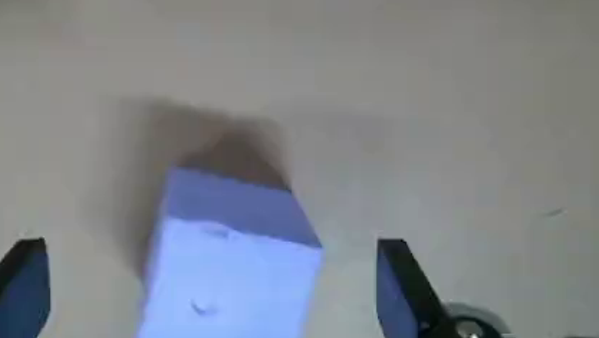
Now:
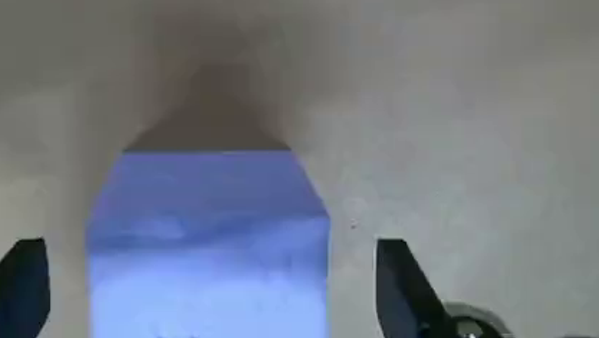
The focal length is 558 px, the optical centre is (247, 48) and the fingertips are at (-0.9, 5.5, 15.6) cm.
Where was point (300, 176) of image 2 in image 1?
[300, 213]
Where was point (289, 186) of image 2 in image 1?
[291, 219]
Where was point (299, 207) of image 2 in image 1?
[299, 237]
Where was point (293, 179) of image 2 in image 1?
[295, 214]
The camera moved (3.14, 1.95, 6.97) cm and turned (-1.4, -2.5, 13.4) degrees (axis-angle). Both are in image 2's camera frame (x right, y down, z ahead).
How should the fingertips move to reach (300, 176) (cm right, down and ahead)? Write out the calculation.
Match in image 1: (300, 213)
Lens distortion: small
Without the rotation = (300, 213) rotated by (1.4, 2.5, -13.4) degrees = (359, 180)
Disparity in x = 359 − 300 = 59 px
Pixels from centre = 359 − 247 = 112 px
Depth = (focal length × move right − pixels from centre × move ahead) / disparity = (558 × 3.14 − 112 × 6.97) / 59 = (1752.12 − 780.64) / 59 = 971.48 / 59 = 16.5 cm
Right of the camera = (x − centre x) × depth / focal length = (300 − 247) × 16.5 / 558 = 1.6 cm
Down from the camera = (y − centre y) × depth / focal length = (176 − 48) × 16.5 / 558 = 3.8 cm
Offset = (right, down, depth) − fingertips = (1.6, 3.8, 16.5) − (-0.9, 5.5, 15.6) = (2.5, -1.7, 0.9) cm
Is that point where the fingertips would close? maybe
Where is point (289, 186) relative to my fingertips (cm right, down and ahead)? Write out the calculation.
Match in image 1: (291, 219)
Lens distortion: small
Without the rotation = (291, 219) rotated by (1.4, 2.5, -13.4) degrees = (352, 188)
Disparity in x = 352 − 289 = 63 px
Pixels from centre = 352 − 247 = 105 px
Depth = (focal length × move right − pixels from centre × move ahead) / disparity = (558 × 3.14 − 105 × 6.97) / 63 = (1752.12 − 731.85) / 63 = 1020.27 / 63 = 16.2 cm
Right of the camera = (x − centre x) × depth / focal length = (289 − 247) × 16.2 / 558 = 1.2 cm
Down from the camera = (y − centre y) × depth / focal length = (186 − 48) × 16.2 / 558 = 4.0 cm
Offset = (right, down, depth) − fingertips = (1.2, 4.0, 16.2) − (-0.9, 5.5, 15.6) = (2.1, -1.5, 0.6) cm
Is that point where the fingertips would close? maybe
